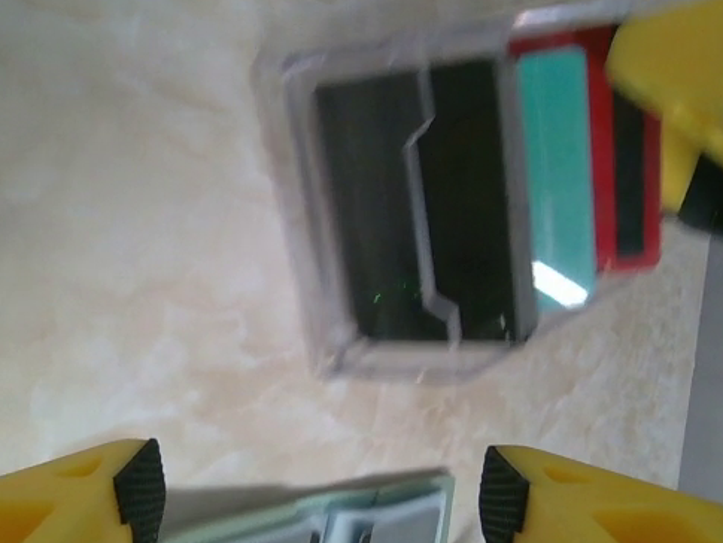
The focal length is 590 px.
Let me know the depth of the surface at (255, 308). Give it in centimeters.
17.9 cm.

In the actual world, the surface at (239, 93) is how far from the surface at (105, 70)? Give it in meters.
0.040 m.

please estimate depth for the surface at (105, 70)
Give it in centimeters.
13.6 cm.

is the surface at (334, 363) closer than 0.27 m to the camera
Yes.

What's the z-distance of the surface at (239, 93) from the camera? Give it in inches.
6.5 in.

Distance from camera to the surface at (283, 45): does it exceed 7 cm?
Yes.

